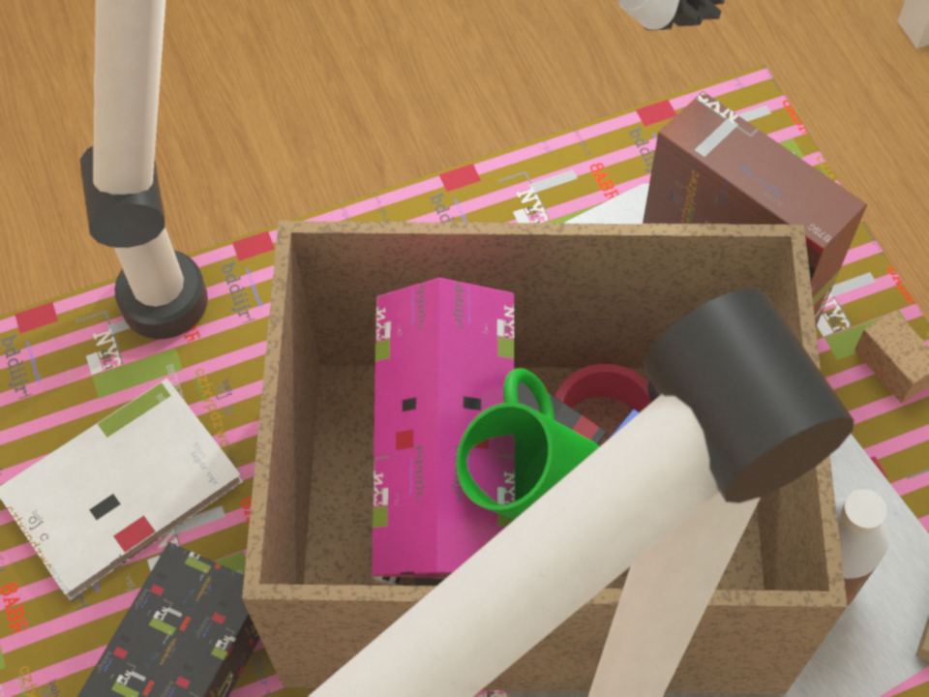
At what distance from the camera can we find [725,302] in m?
0.51

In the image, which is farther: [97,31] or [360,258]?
[360,258]

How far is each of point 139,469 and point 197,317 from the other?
157 mm

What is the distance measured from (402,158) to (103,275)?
0.48 meters

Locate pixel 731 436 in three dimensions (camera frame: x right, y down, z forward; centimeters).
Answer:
(9.2, 3.0, 49.0)

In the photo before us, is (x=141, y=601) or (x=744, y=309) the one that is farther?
(x=141, y=601)

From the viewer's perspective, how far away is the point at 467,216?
4.440 ft

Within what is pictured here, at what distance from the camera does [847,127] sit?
2177 mm

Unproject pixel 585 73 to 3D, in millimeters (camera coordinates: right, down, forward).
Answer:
(190, -431, 2233)

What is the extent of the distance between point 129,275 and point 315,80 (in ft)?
3.48

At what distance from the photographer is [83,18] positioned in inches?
90.51

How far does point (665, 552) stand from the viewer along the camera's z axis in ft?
2.01

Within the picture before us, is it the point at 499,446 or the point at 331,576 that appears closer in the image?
the point at 499,446

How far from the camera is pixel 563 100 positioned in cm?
220.8

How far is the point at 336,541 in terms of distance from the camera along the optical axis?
1196mm

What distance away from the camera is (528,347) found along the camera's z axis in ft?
4.06

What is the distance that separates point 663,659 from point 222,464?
1.902 ft
